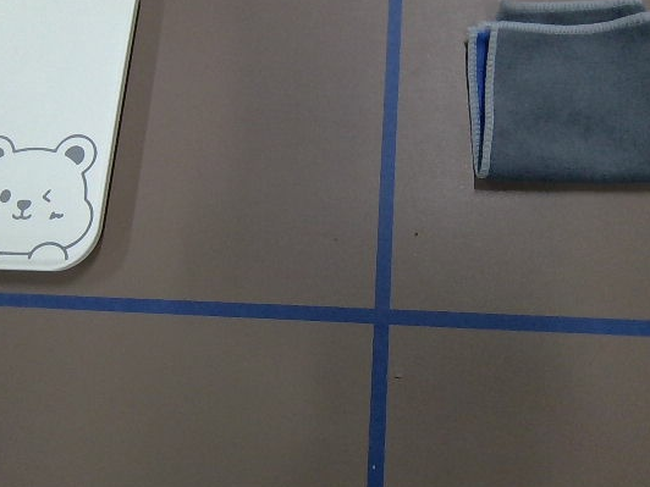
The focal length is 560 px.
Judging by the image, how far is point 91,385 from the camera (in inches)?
15.03

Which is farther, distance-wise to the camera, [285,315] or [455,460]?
[285,315]

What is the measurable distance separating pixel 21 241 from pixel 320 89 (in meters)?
0.251

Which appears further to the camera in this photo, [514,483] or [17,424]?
[17,424]

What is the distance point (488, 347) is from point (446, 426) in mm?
56

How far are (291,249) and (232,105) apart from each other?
12.4 cm

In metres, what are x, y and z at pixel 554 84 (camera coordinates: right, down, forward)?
(0.155, -0.108, 0.389)

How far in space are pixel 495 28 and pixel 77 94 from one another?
321mm

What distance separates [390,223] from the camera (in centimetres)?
38.8

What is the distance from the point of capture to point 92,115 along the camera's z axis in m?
0.439

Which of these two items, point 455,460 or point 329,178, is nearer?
point 455,460

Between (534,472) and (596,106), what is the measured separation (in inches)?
9.34

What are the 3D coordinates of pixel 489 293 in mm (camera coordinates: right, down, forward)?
(105, 32, 368)

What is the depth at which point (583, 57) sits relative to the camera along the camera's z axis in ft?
1.287

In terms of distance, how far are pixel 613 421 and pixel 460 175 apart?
0.179 m

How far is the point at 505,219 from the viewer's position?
14.94 inches

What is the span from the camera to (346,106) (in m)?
0.415

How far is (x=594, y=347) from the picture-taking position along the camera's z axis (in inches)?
13.84

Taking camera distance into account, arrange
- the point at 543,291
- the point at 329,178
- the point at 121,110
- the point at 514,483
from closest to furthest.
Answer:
the point at 514,483 → the point at 543,291 → the point at 329,178 → the point at 121,110

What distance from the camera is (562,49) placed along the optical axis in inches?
15.58

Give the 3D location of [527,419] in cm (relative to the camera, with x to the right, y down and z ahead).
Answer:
(12.2, 10.6, 34.5)

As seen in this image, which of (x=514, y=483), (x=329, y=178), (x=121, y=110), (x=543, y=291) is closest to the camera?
(x=514, y=483)

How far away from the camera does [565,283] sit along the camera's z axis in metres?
0.364
